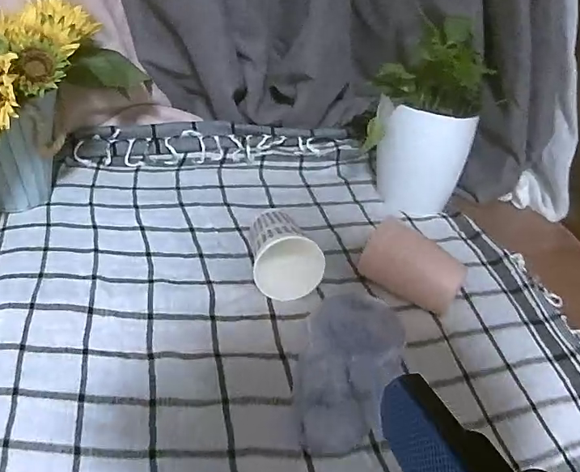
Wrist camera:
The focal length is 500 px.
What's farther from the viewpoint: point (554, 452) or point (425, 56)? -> Point (425, 56)
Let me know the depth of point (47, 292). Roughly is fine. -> Around 46 centimeters
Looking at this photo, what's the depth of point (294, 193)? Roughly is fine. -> Around 69 centimeters
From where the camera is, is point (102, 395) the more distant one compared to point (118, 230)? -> No
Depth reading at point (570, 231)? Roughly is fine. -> Around 71 centimeters
